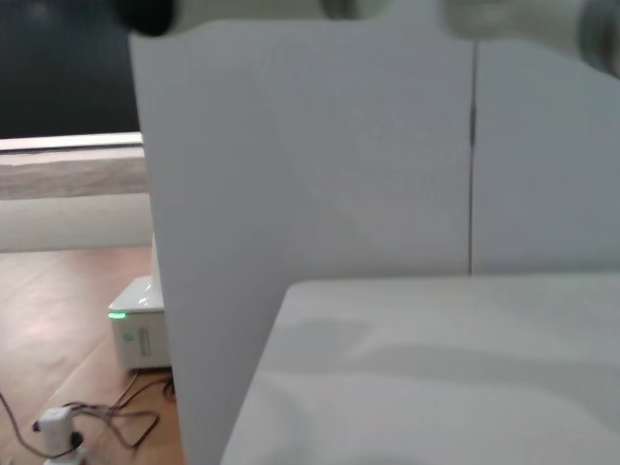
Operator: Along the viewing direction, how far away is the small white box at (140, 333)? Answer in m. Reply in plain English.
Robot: It's about 2.32 metres away.
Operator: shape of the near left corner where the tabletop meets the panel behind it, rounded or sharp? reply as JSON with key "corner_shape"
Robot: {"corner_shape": "rounded"}
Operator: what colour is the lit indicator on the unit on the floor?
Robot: The indicator is glowing green.
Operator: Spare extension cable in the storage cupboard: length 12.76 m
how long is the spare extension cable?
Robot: The spare extension cable is 12.76 m long.
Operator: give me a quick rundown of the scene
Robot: An empty pale tabletop sits in front of a plain grey panel wall with a vertical seam. To the left, past the panel edge, there's a boxy unit on a brownish floor with some loose cables and a plug nearby. Blurry pale shapes with dark ends cross the top of the frame.
